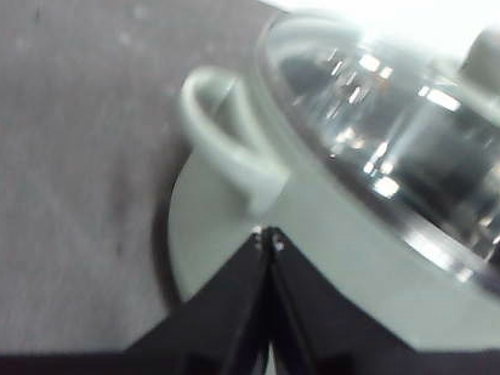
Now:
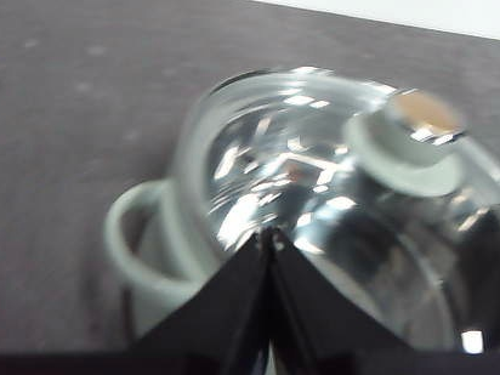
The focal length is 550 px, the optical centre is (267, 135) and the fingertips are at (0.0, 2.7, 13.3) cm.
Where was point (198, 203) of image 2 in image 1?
[280, 88]
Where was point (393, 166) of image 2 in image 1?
[488, 97]
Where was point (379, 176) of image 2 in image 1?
[473, 104]
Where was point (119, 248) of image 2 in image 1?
[196, 111]
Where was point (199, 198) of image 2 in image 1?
[281, 84]
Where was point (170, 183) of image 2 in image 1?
[241, 80]
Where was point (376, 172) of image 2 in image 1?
[470, 100]
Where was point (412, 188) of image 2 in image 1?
out of view
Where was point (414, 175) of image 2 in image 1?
out of view
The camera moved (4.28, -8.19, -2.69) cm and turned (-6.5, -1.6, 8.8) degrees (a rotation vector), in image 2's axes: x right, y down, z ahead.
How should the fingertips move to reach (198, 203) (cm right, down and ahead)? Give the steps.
Match in image 1: (280, 88)
Lens distortion: small
With the camera's turn undone = (280, 88) rotated by (6.5, 1.6, -8.8) degrees = (283, 22)
Parallax in y = 22 − 203 = -181 px
Pixels from centre = 22 − 135 = -113 px
Depth = (focal length × move down − pixels from centre × move ahead) / parallax = (550 × (-8.19) − (-113) × (-2.69)) / (-181) = (-4504.5 − 303.97) / (-181) = -4808.47 / (-181) = 26.6 cm
Right of the camera = (x − centre x) × depth / focal length = (198 − 267) × 26.6 / 550 = -3.3 cm
Down from the camera = (y − centre y) × depth / focal length = (203 − 135) × 26.6 / 550 = 3.3 cm
Offset = (right, down, depth) − fingertips = (-3.3, 3.3, 26.6) − (0.0, 2.7, 13.3) = (-3.3, 0.6, 13.3) cm
Would the fingertips close on that exact spot? no
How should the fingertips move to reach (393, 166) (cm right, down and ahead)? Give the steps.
Match in image 1: (488, 97)
Lens distortion: small
With the camera's turn undone = (488, 97) rotated by (6.5, 1.6, -8.8) degrees = (497, -3)
Parallax in y = -3 − 166 = -169 px
Pixels from centre = -3 − 135 = -138 px
Depth = (focal length × move down − pixels from centre × move ahead) / parallax = (550 × (-8.19) − (-138) × (-2.69)) / (-169) = (-4504.5 − 371.22) / (-169) = -4875.72 / (-169) = 28.9 cm
Right of the camera = (x − centre x) × depth / focal length = (393 − 267) × 28.9 / 550 = 6.6 cm
Down from the camera = (y − centre y) × depth / focal length = (166 − 135) × 28.9 / 550 = 1.6 cm
Offset = (right, down, depth) − fingertips = (6.6, 1.6, 28.9) − (0.0, 2.7, 13.3) = (6.6, -1.1, 15.6) cm
Would the fingertips close on that exact spot? no
